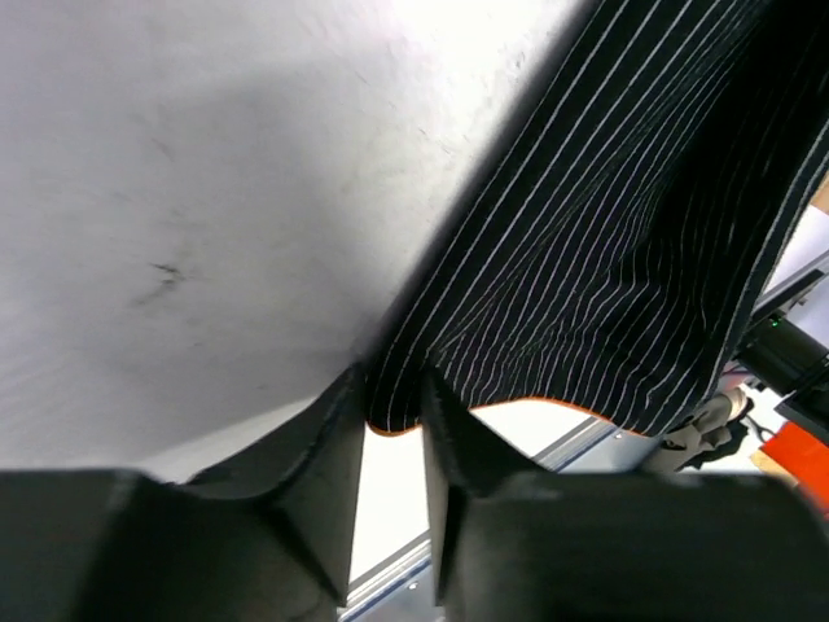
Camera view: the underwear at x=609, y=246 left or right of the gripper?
right

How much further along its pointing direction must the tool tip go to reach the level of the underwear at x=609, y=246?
1.6 inches

